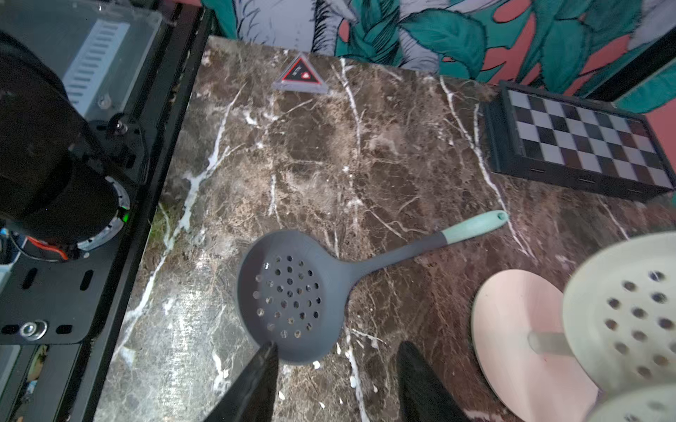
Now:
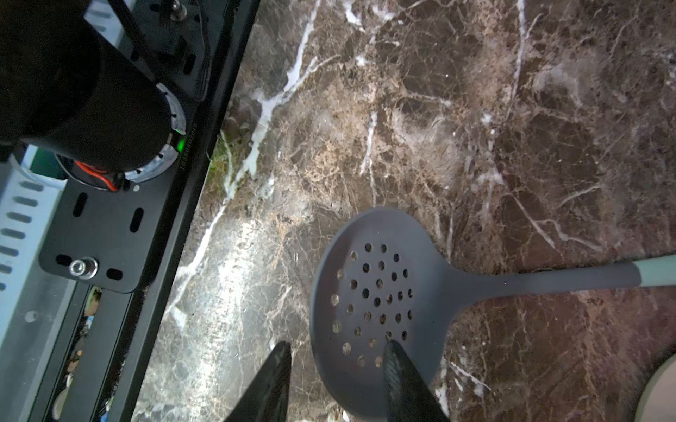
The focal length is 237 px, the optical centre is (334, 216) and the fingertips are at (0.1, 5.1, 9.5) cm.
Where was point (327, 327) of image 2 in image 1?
[252, 314]
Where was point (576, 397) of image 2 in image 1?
[436, 329]
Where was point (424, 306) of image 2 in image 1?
[327, 293]
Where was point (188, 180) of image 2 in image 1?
[132, 243]
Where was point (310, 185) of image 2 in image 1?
[232, 228]
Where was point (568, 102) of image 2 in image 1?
[390, 153]
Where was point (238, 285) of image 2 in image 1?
[180, 314]
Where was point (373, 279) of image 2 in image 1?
[284, 279]
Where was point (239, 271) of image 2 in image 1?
[181, 303]
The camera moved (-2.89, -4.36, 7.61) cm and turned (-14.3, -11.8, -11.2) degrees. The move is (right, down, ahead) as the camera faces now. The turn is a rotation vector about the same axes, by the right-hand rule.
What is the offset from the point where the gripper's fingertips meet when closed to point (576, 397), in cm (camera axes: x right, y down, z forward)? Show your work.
Same point in image 1: (436, 329)
Lens distortion: small
Without the rotation = (436, 329) rotated by (14.3, 11.8, 11.2) degrees = (467, 293)
Shift in x = 467 − 576 = -109 px
Pixels from centre = 467 − 334 = 133 px
Depth = (focal length × move right − pixels from centre × move ahead) ÷ shift = (237 × (-2.89) − 133 × 7.61) ÷ (-109) = (-684.93 − 1012.13) ÷ (-109) = -1697.06 ÷ (-109) = 15.6 cm
Right of the camera ≈ 16.0 cm
Down from the camera ≈ 11.1 cm
From the fingertips = (right, down, depth) − fingertips = (16.0, 11.1, 15.6) − (0.1, 5.1, 9.5) = (15.9, 6.0, 6.1) cm
Is that point where the fingertips would close? no
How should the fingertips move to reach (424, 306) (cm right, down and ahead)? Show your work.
Same point in image 1: (327, 293)
Lens distortion: small
Without the rotation = (327, 293) rotated by (14.3, 11.8, 11.2) degrees = (367, 234)
Shift in y = 234 − 306 = -72 px
Pixels from centre = 234 − 216 = 18 px
Depth = (focal length × move down − pixels from centre × move ahead) ÷ shift = (237 × (-4.36) − 18 × 7.61) ÷ (-72) = (-1033.32 − 136.98) ÷ (-72) = -1170.3 ÷ (-72) = 16.3 cm
Right of the camera ≈ 6.1 cm
Down from the camera ≈ 5.7 cm
From the fingertips = (right, down, depth) − fingertips = (6.1, 5.7, 16.3) − (0.1, 5.1, 9.5) = (6.0, 0.6, 6.8) cm
Is that point where the fingertips would close? no
